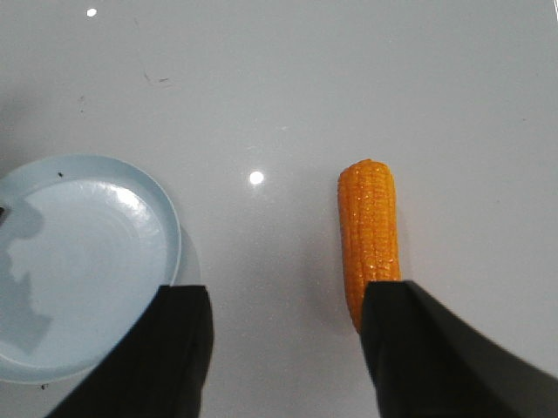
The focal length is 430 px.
Is the distance from the camera to the spot at pixel 289,394 smaller than the distance from the camera to the spot at pixel 335,157? Return a boolean.
Answer: true
Is the distance from the camera to the spot at pixel 353,217 smaller than the distance from the camera to the spot at pixel 316,54? Return a boolean.
Answer: true
Is the distance from the camera to the spot at pixel 236,356 smaller than the distance from the camera to the spot at pixel 343,132? Return a boolean.
Answer: true
What distance separates the spot at pixel 227,162 from the camera?
Answer: roughly 16.0 inches
